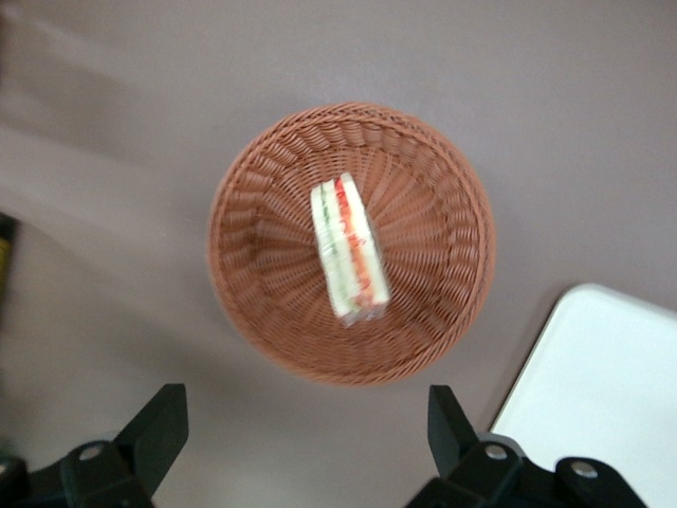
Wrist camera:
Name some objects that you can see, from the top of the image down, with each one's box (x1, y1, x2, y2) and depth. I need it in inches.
- brown wicker basket: [208, 103, 495, 385], 17.5 in
- wrapped sandwich: [311, 173, 390, 326], 13.8 in
- black yellow object: [0, 214, 17, 306], 18.8 in
- white rectangular tray: [492, 285, 677, 508], 19.0 in

